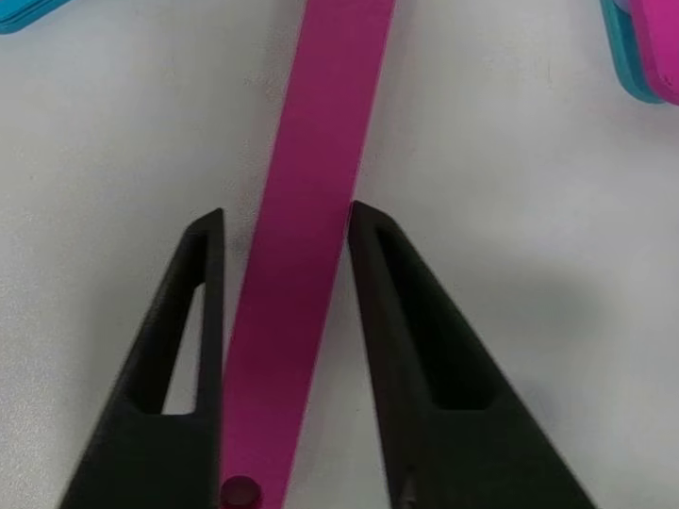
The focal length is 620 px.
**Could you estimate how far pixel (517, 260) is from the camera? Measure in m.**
0.138 meters from the camera.

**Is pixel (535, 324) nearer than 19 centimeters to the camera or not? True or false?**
True.

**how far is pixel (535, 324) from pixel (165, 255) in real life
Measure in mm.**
I'd say 80 millimeters.

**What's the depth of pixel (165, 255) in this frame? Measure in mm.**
Depth: 126 millimeters.

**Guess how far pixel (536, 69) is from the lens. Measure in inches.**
Depth: 5.5 inches.

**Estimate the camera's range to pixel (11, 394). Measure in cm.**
Approximately 12.0 centimeters.

